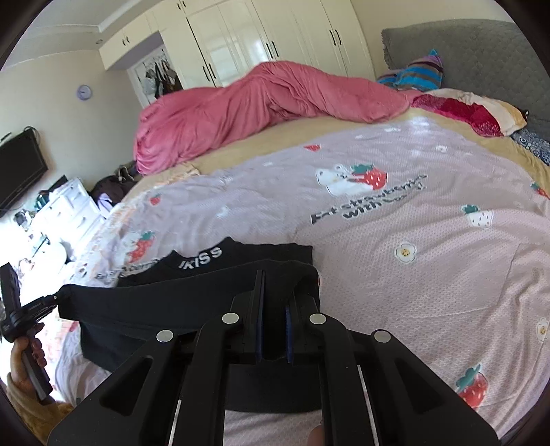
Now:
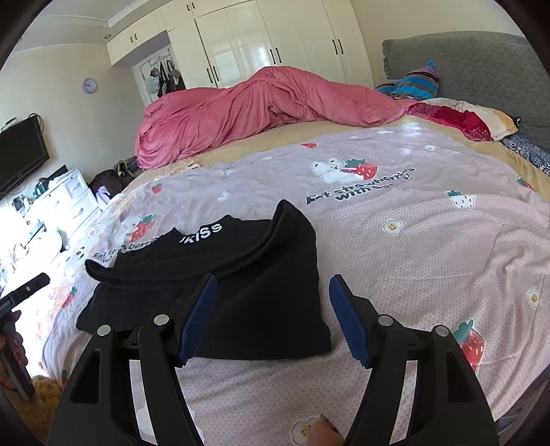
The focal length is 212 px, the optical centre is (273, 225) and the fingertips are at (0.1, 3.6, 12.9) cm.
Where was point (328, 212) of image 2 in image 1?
[336, 234]
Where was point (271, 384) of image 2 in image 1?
[277, 428]
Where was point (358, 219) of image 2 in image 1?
[368, 243]
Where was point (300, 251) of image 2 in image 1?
[306, 291]
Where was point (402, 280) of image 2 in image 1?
[413, 319]
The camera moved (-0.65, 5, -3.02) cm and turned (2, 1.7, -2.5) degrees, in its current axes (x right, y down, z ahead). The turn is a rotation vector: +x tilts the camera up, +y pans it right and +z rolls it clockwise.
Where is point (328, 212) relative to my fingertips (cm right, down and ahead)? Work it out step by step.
Match in image 1: (336, 234)
Lens distortion: small
Corrected for the turn = (336, 234) rotated by (-2, -1.7, 2.5) degrees = (329, 244)
Shift in y = 244 - 212 = 32 px
Pixels from centre = 244 - 225 = 19 px
Depth = (focal length · move down - pixels from centre · move ahead) / shift = (212 · 5 - 19 · (-3.02)) / 32 = (1060 - (-57.38)) / 32 = 1117.38 / 32 = 34.9 cm
Right of the camera ≈ 9.4 cm
Down from the camera ≈ -2.2 cm
From the fingertips = (right, down, depth) - fingertips = (9.4, -2.2, 34.9) - (0.1, 3.6, 12.9) = (9.3, -5.8, 22.0) cm
Between the fingers? no
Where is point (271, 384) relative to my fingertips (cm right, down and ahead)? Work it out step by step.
Match in image 1: (277, 428)
Lens distortion: too large to triangulate
Estimated depth ≈ 15.0 cm
Right of the camera ≈ -0.2 cm
Down from the camera ≈ 14.3 cm
From the fingertips = (right, down, depth) - fingertips = (-0.2, 14.3, 15.0) - (0.1, 3.6, 12.9) = (-0.3, 10.7, 2.1) cm
Between the fingers? no
